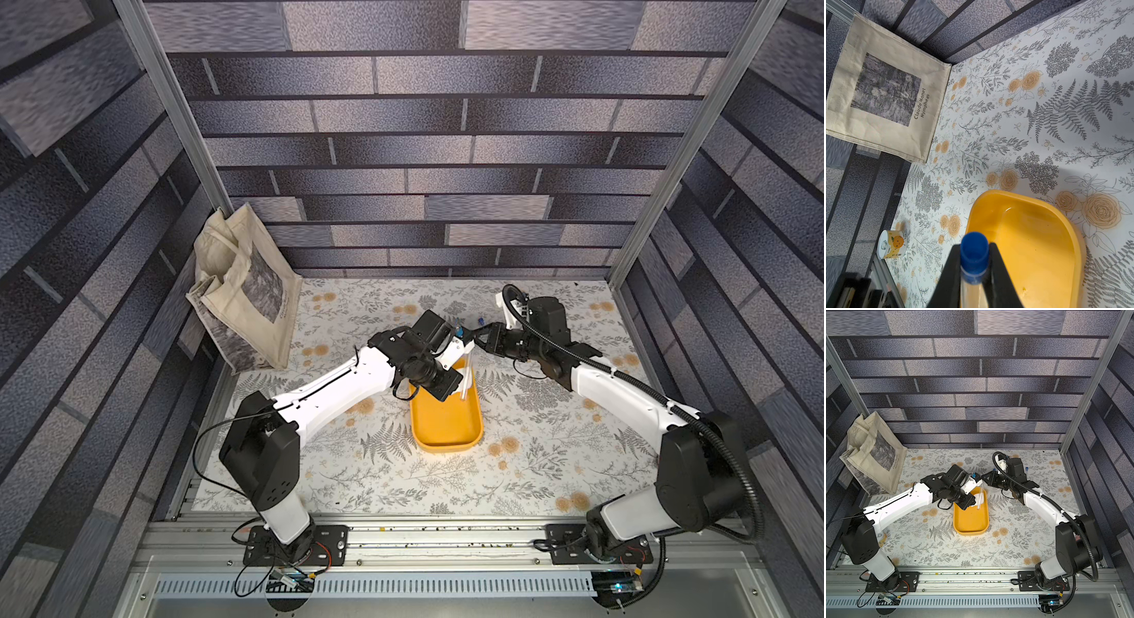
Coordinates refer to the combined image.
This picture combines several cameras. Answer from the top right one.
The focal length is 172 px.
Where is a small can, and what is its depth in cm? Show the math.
Pixel: (892, 247)
Opposite edges: (877, 244), (907, 245)
Size in the image = sqrt((907 - 877)**2 + (245 - 244)**2) = 30 px
Physical size ~ 8.6 cm
Distance from the camera = focal length * physical size / size in the image = 172 * 8.6 / 30 = 49.3 cm
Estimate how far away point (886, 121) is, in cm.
54.3
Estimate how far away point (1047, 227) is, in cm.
25.1
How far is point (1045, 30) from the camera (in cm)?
36.0
